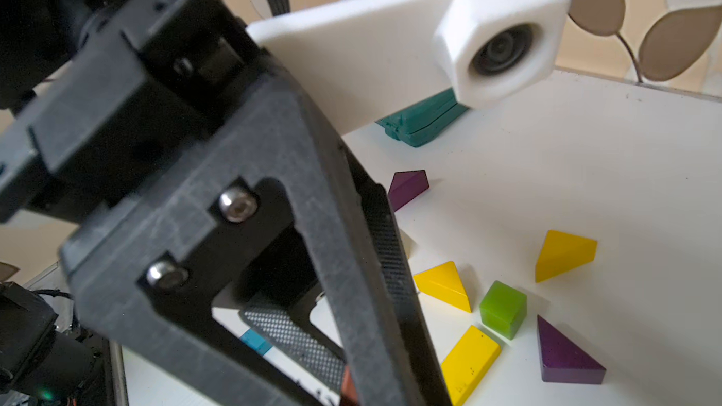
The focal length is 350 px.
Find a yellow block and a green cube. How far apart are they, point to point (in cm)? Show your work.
Yellow block: pixel (476, 351), depth ≈ 29.4 cm
Green cube: pixel (503, 303), depth ≈ 29.7 cm
Gap across the image ≈ 4.4 cm
Depth gap = 29.7 − 29.4 = 0.3 cm
Distance = √(gap across the image² + depth gap²) = √(4.4² + 0.3²) = 4.4 cm
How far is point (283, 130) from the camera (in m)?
0.07
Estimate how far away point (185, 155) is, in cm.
7.1
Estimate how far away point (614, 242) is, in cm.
32.8
